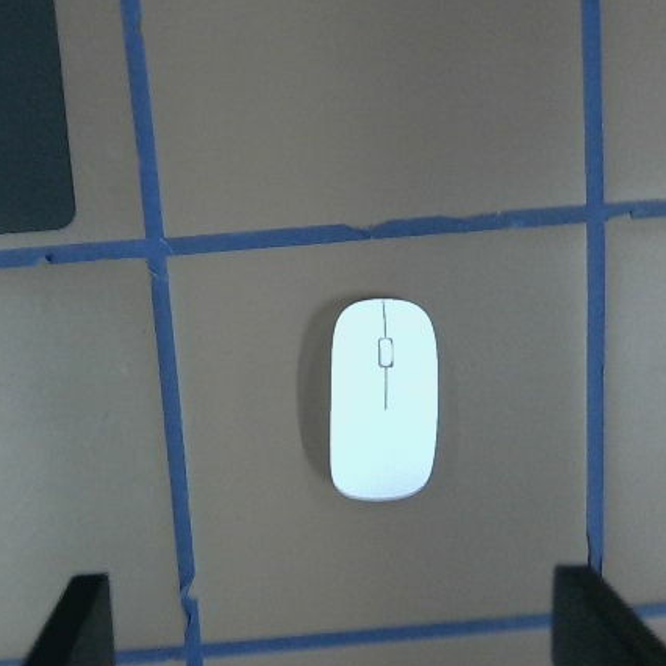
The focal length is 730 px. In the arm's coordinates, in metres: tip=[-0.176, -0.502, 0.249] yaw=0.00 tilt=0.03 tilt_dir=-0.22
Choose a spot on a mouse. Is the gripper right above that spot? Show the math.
Mouse: at (383, 358)
Going straight down, the gripper lands at: (284, 374)
Error right in the picture ≈ 0.052 m
Error up in the picture ≈ 0.012 m
Picture right, in the arm's axes = (cos(yaw), sin(yaw)) = (cos(0.00), sin(0.00)) = (1.000, 0.000)
Picture up, in the arm's axes = (-sin(yaw), cos(yaw)) = (0.000, 1.000)
Move = error right * picture right + error up * picture up = 0.052 * (1.000, 0.000) + 0.012 * (0.000, 1.000) = (0.052, 0.012) m
New position = tip + move = (-0.176, -0.502) + (0.052, 0.012) = (-0.124, -0.490) m
Length of the move = sqrt(0.052^2 + 0.012^2) = 0.053 m
Lined up (within 0.02 m)? 0.053 >= 0.02, so no
